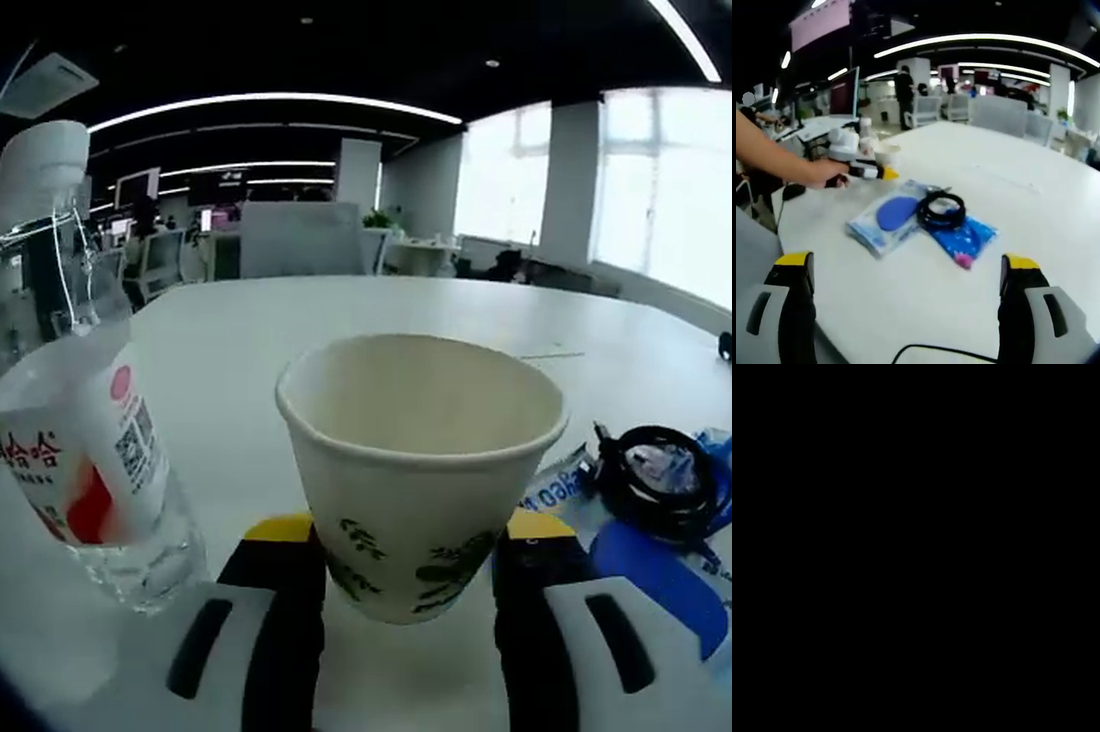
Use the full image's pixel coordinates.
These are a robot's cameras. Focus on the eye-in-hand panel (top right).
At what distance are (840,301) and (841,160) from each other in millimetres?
286

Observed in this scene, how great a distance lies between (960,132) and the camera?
35.05 inches

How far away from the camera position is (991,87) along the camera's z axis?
2654 mm

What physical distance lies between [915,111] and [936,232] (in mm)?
2495

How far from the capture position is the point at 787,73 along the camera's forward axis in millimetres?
2904

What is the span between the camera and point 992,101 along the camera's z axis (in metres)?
1.078

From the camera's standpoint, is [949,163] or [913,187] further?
[949,163]

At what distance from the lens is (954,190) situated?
1.371 feet

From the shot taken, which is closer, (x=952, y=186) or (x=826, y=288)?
(x=826, y=288)

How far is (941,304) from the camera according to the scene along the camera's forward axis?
18.3cm

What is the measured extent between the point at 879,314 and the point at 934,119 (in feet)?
9.296

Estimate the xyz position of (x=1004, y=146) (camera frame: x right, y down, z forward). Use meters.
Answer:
(0.431, -0.173, 0.700)

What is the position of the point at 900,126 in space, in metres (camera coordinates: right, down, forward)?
(-0.420, -1.368, 3.763)

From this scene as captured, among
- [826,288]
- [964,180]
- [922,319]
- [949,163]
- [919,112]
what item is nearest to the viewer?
[922,319]

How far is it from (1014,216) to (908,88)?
334.8cm

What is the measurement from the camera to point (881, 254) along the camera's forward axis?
0.837 feet

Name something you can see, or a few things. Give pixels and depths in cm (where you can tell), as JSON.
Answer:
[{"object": "packets", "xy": [894, 222], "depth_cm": 31.6}, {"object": "cable", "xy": [941, 210]}, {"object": "white table", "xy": [1033, 197], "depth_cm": 37.4}, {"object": "bottle", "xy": [865, 136], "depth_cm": 45.1}, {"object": "cup", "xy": [884, 154], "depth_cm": 38.7}]

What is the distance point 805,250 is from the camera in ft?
0.830
